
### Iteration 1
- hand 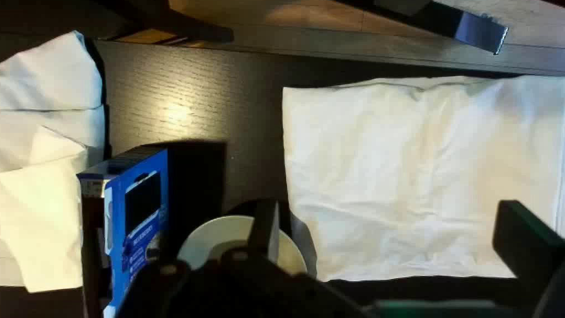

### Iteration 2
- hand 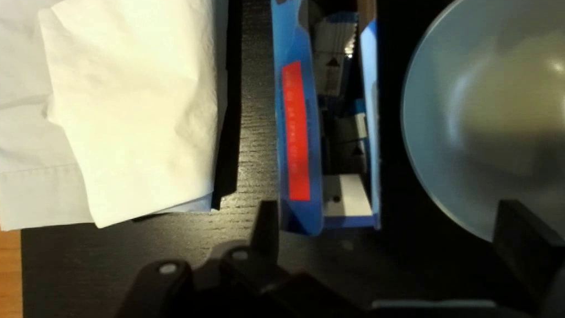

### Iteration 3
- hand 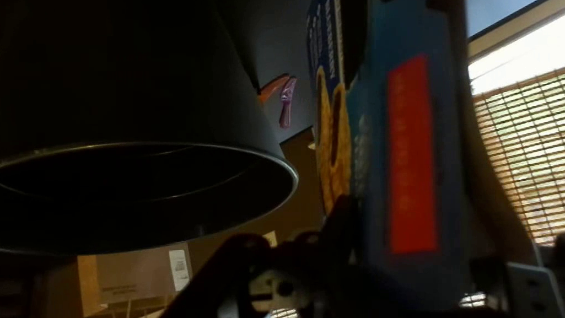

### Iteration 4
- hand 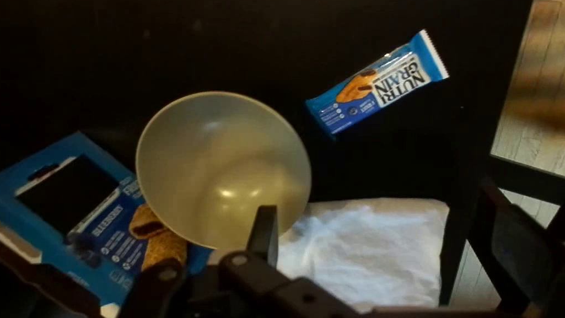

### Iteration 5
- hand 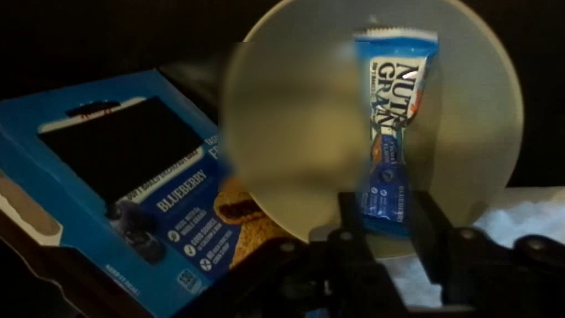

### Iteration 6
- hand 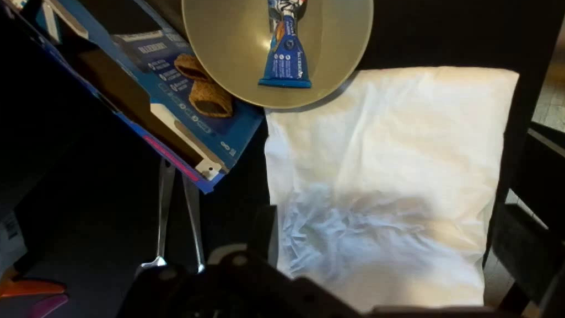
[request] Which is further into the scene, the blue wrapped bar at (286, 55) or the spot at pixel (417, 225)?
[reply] spot at pixel (417, 225)
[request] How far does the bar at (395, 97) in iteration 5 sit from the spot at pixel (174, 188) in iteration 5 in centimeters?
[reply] 13.4
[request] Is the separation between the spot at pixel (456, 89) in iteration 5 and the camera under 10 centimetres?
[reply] no
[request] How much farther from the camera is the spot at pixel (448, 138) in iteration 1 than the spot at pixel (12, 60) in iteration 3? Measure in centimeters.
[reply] 16.0
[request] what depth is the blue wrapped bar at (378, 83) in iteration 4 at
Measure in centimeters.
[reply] 38.6
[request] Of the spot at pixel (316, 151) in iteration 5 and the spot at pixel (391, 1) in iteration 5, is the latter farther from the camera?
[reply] no
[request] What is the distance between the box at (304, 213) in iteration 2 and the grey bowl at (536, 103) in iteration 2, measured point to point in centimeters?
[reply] 22.1
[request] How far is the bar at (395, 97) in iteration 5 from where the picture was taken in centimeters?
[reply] 22.4
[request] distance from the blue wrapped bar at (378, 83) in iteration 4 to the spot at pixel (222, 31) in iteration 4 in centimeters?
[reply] 15.7
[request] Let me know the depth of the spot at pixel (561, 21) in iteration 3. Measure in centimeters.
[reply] 100.9
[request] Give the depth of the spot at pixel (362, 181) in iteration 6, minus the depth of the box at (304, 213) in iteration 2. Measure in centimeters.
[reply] 30.4
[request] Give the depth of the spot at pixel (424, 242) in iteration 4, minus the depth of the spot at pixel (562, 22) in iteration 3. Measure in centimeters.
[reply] -57.5
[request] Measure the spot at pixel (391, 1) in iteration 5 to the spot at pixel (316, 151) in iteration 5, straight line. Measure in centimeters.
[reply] 11.0
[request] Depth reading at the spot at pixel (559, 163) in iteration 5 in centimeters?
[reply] 24.9
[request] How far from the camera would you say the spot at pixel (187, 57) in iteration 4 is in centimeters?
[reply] 40.4
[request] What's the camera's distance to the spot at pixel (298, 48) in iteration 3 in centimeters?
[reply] 62.6
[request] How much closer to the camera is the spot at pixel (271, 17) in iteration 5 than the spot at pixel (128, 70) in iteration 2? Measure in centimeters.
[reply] 6.2
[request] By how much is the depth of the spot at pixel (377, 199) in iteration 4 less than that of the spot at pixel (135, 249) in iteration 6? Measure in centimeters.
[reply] 8.9
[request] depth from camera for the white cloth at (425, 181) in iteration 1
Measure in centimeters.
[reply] 48.3
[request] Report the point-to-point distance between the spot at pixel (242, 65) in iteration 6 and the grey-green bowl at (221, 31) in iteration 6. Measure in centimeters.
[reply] 3.6
